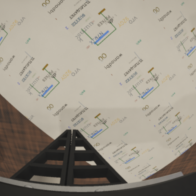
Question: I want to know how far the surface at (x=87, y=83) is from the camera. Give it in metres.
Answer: About 0.11 metres.

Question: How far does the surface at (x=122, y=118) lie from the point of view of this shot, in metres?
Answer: About 0.13 metres.

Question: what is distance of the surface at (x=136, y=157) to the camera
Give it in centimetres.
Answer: About 15 centimetres.

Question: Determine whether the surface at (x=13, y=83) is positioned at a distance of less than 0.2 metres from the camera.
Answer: Yep.

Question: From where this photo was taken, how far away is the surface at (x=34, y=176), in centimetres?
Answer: About 15 centimetres.

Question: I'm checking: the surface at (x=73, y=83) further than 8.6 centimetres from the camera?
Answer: Yep.

